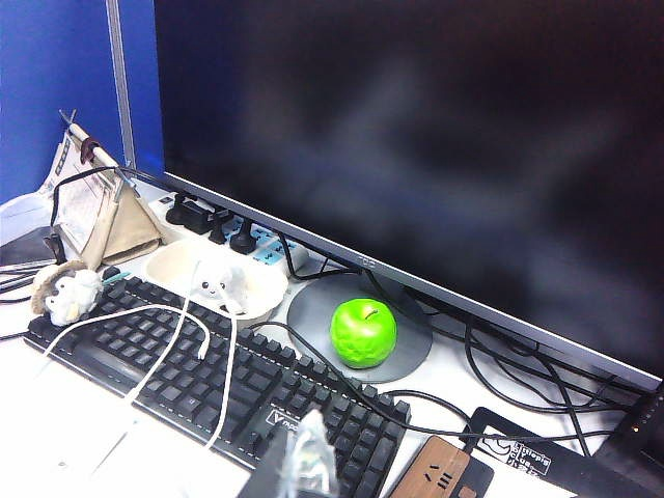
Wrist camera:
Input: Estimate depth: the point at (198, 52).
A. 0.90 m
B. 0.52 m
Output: B
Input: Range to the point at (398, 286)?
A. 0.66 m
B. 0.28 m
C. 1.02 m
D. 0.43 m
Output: A
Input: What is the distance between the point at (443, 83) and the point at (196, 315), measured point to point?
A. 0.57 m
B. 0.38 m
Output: B
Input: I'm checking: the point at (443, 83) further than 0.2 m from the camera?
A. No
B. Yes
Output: B
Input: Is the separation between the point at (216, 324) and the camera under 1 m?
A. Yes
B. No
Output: A
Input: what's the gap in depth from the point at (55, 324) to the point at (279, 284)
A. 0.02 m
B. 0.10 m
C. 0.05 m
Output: B
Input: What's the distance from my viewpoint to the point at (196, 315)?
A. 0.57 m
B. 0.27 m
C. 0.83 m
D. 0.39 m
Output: A
